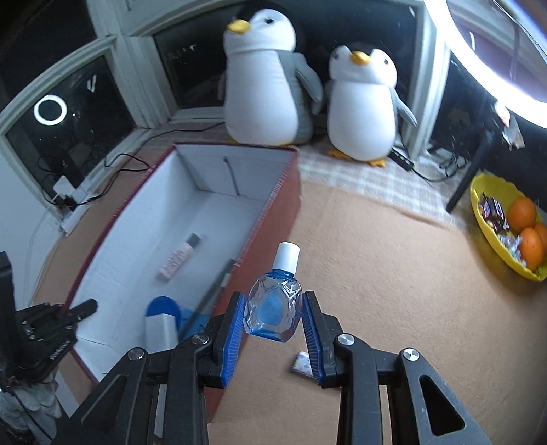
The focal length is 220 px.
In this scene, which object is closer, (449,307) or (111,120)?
(449,307)

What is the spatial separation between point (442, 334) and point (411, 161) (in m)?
0.323

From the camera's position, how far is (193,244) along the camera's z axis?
284 millimetres

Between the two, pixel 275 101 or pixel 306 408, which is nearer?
pixel 306 408

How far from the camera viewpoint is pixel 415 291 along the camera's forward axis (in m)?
0.219

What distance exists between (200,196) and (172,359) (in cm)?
32.3

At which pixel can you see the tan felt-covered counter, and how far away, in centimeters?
(395, 278), 23.4 centimeters

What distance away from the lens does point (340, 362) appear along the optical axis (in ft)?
0.204

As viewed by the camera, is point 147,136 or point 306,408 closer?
point 306,408

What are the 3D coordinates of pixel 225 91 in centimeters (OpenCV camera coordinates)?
(-9.6, -26.9, 38.2)

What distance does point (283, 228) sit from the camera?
247 millimetres

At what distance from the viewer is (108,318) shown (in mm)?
216

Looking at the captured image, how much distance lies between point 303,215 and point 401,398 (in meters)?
0.271

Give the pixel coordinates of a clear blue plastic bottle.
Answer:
(274, 307)

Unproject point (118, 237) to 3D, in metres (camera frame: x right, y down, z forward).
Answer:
(-0.197, 0.015, 0.227)

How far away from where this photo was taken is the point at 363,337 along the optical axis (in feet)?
0.657

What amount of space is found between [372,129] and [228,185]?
0.244 metres

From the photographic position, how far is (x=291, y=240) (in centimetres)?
28.4

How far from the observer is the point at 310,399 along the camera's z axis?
16.8cm
